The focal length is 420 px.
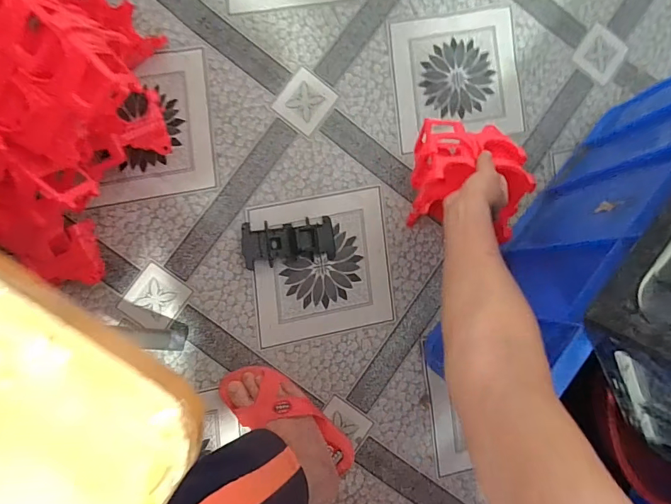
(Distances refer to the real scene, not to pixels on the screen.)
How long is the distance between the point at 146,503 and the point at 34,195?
49.7cm

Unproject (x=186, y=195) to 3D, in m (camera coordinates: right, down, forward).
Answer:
(-0.240, -0.091, 0.676)

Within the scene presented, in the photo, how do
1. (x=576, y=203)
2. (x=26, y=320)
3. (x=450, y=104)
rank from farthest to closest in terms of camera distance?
(x=450, y=104)
(x=576, y=203)
(x=26, y=320)

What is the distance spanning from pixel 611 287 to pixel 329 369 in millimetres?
461

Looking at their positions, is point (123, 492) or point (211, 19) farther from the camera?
point (211, 19)

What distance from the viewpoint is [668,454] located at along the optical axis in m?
0.535

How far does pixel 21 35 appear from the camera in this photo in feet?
1.375

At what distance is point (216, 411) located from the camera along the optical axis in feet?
2.220

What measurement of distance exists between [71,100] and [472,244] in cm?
44.7

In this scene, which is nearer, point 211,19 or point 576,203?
point 576,203

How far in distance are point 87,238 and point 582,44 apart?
2.900ft

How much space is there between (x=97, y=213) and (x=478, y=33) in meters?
0.706

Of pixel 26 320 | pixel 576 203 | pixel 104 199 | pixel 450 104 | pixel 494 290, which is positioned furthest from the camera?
pixel 450 104

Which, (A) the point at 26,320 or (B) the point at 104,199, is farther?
(B) the point at 104,199

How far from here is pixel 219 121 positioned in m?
0.685

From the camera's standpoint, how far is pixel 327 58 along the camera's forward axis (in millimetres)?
708

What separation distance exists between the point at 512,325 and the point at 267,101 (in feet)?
1.741

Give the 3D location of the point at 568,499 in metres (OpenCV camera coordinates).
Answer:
(0.114, 0.121, 0.205)

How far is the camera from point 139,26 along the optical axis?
2.163ft

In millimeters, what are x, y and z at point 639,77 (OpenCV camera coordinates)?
(544, -312, 751)

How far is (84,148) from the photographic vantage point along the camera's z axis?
51.1 cm

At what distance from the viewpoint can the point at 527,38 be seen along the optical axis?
2.439 feet

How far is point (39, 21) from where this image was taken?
0.416 meters
